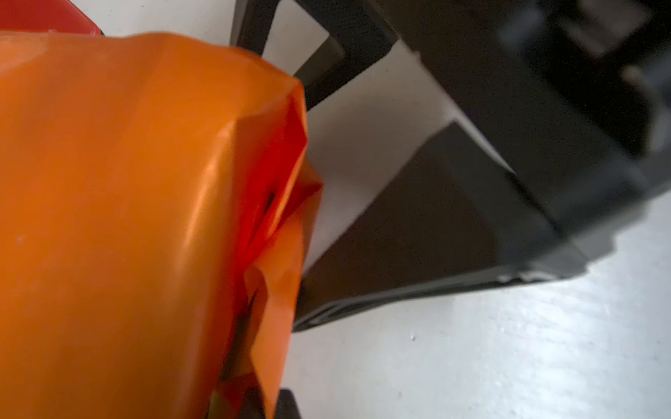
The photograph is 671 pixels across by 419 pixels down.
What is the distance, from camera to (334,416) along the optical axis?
125 mm

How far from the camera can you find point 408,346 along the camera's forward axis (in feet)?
0.431

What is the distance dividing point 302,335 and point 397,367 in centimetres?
3.5

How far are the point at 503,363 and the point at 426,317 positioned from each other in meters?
0.027

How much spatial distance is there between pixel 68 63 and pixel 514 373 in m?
0.168

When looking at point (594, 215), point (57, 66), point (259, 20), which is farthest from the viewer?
point (259, 20)

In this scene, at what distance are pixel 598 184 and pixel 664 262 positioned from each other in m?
0.105

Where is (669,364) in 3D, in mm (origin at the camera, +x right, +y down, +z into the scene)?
(101, 45, 128)

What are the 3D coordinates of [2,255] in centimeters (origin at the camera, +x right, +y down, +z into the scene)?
(-8.0, 1.0, 6.9)

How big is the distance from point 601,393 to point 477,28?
0.116 meters

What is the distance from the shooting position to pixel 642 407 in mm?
124

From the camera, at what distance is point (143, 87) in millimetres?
83

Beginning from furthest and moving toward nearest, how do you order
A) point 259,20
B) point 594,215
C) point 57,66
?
1. point 259,20
2. point 57,66
3. point 594,215

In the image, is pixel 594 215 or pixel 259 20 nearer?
pixel 594 215

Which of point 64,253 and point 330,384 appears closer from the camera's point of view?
point 64,253

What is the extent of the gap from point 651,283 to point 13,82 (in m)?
0.211

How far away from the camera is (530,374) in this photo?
0.419 feet

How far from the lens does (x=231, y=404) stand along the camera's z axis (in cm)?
8.0

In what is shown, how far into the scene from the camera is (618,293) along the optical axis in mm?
135

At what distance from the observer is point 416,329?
0.133 metres

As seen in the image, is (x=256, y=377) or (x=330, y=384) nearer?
(x=256, y=377)

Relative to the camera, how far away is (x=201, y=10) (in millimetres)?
196

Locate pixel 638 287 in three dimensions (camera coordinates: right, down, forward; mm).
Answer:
(98, 24, 136)
